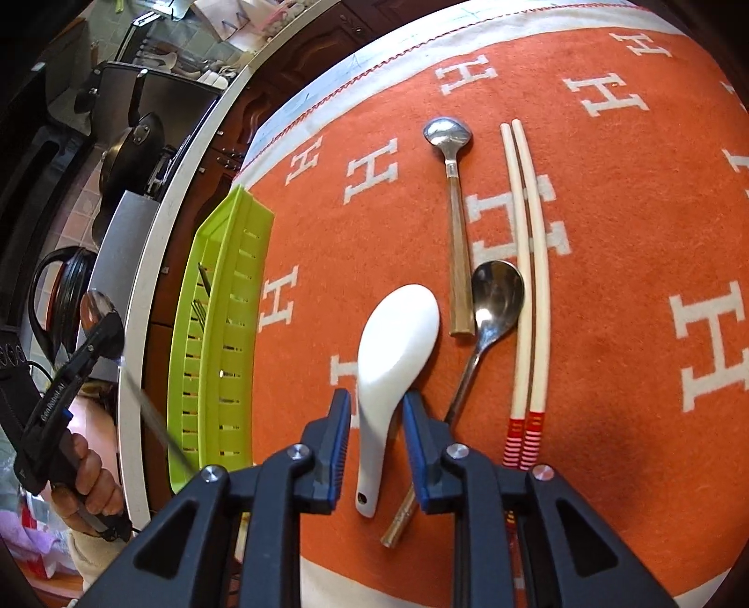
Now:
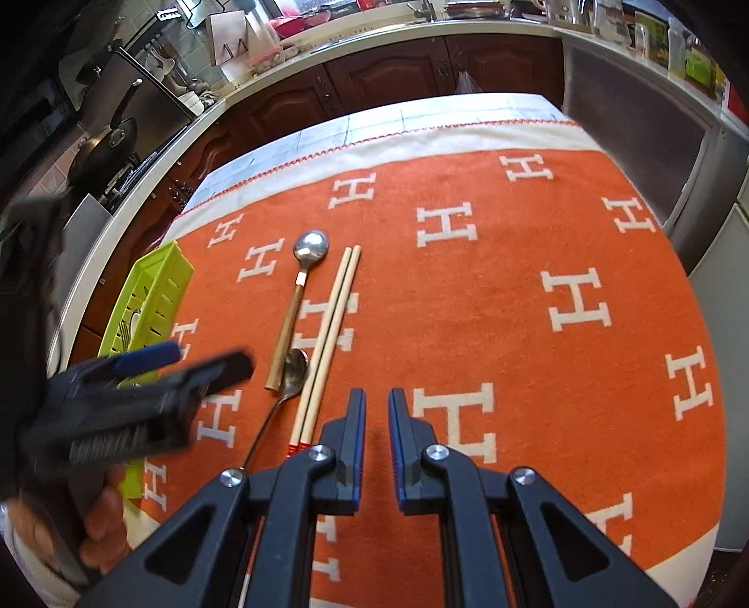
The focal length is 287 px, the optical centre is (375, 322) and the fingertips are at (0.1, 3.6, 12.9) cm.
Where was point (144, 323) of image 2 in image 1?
[222, 291]
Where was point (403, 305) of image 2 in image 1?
[614, 185]
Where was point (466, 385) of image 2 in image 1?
[717, 285]
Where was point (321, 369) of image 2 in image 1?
[541, 285]
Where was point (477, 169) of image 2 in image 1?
[597, 44]
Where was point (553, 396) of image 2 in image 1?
out of view
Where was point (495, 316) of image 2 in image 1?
[711, 196]
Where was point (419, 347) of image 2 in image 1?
[656, 238]
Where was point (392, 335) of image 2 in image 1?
[619, 224]
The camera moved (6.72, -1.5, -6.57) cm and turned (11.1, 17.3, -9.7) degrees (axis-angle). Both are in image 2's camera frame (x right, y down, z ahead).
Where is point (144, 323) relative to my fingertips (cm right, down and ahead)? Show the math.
In image 1: (222, 291)
Lens distortion: too large to triangulate
Depth by eye: about 22.4 cm
Right of the camera: about -23.7 cm
Down from the camera: about 0.1 cm
Offset = (right, down, depth) - fingertips = (-23.7, 0.1, 22.4) - (0.1, 3.6, 12.9) = (-23.8, -3.5, 9.5) cm
Would closing now pinch that exact spot? no
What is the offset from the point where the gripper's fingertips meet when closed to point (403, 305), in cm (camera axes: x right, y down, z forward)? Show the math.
In image 1: (614, 185)
Lens distortion: too large to triangulate
Depth by eye: about 18.9 cm
Right of the camera = (x - centre x) * depth / focal length = (403 - 375) * 18.9 / 287 = 1.8 cm
Down from the camera = (y - centre y) * depth / focal length = (305 - 322) * 18.9 / 287 = -1.1 cm
Offset = (right, down, depth) - fingertips = (1.8, -1.1, 18.9) - (0.1, 3.6, 12.9) = (1.7, -4.7, 6.0) cm
Would closing now pinch that exact spot? no
